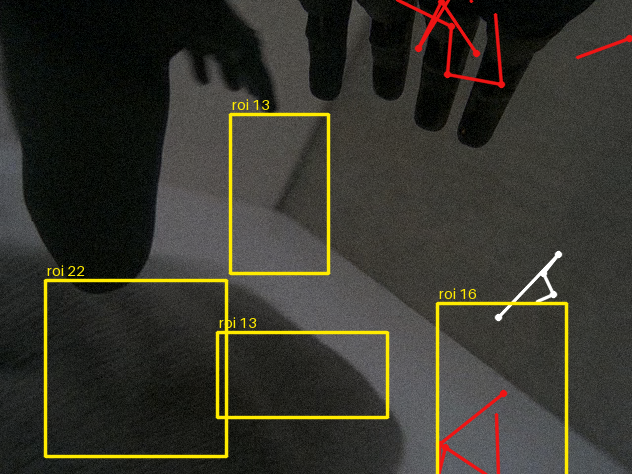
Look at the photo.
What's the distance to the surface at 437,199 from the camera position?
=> around 0.693 m
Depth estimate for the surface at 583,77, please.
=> around 0.572 m
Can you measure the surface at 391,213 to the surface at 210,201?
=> around 0.343 m
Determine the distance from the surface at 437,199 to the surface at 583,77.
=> around 0.276 m
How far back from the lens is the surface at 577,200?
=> around 0.557 m
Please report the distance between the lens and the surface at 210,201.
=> around 0.725 m
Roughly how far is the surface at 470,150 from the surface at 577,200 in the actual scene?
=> around 0.183 m
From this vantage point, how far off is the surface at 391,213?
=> around 0.750 m
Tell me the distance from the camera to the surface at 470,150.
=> around 0.667 m
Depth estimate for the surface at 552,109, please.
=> around 0.593 m
